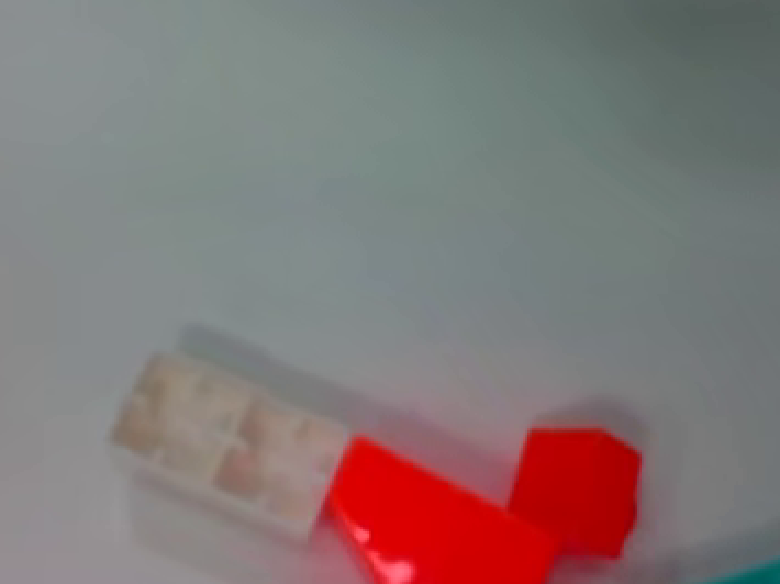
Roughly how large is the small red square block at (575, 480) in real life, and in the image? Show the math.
Actual size ≈ 1.7 cm
Endpoints: (569, 551), (580, 429)
Apparent size = √((580 − 569)² + (551 − 429)²) = 122 px
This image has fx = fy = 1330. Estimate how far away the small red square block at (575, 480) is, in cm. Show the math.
Depth = focal length × actual size ÷ apparent size = 1330 × 1.7 ÷ 122 = 18.5 cm
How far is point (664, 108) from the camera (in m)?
0.225
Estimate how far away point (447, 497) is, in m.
0.182
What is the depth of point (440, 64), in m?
0.227
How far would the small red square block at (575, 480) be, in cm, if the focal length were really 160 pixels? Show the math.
Depth = focal length × actual size ÷ apparent size = 160 × 1.7 ÷ 122 = 2.2 cm
